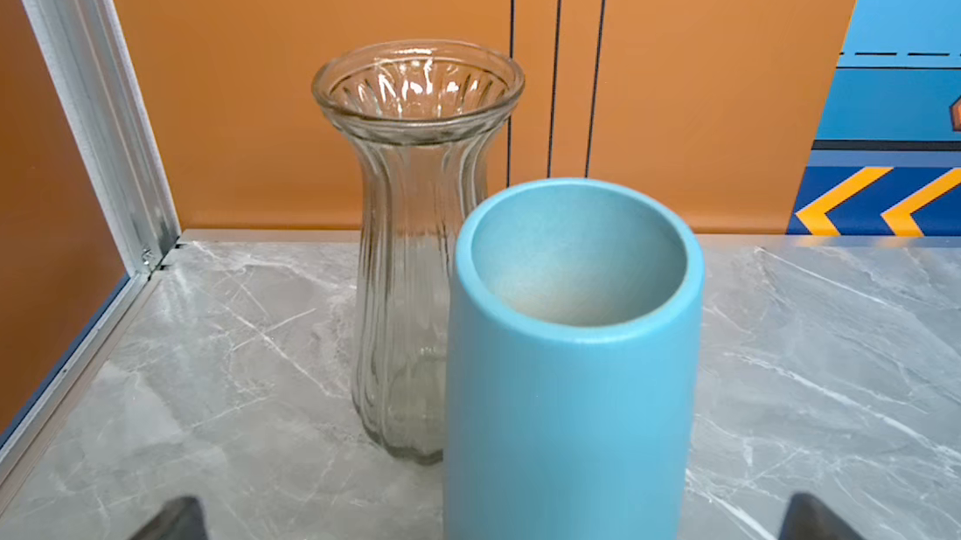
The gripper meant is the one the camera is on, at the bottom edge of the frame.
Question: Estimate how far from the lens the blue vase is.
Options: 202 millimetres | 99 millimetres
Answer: 202 millimetres

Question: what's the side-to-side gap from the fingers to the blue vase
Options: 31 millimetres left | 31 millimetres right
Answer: 31 millimetres right

